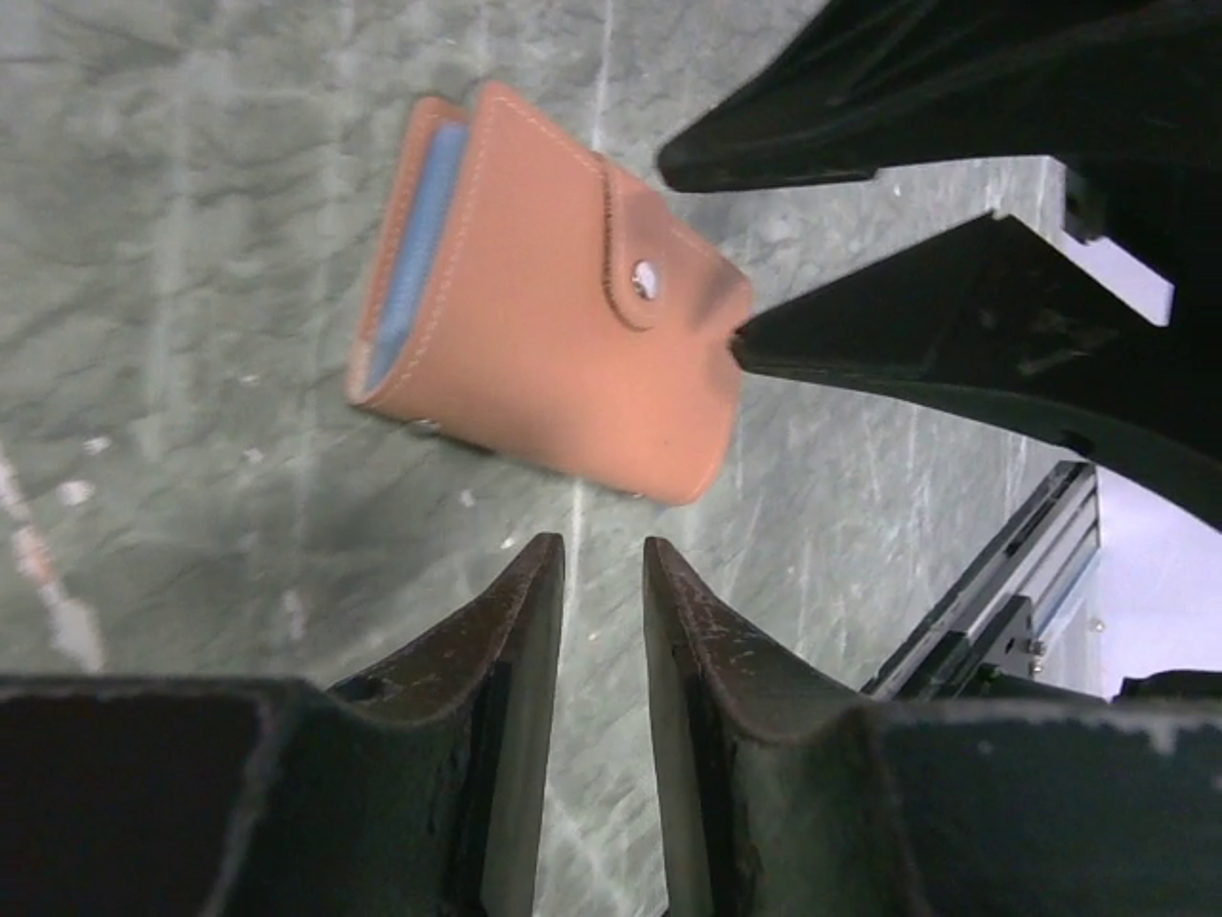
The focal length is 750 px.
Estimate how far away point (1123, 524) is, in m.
0.61
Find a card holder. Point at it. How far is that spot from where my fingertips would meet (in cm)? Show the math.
Where the fingertips would meet: at (615, 557), depth ≈ 14.9 cm
Card holder: at (548, 319), depth ≈ 17.0 cm
Forward = object depth - fingertip depth = 17.0 - 14.9 = 2.1 cm
Right of the fingertips ≈ -1.5 cm
Down from the fingertips ≈ -5.1 cm
Distance = √(forward² + right² + down²) = √(2.1² + (-1.5)² + (-5.1)²) = 5.7 cm
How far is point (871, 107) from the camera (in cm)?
12.7
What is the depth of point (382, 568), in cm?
17.2
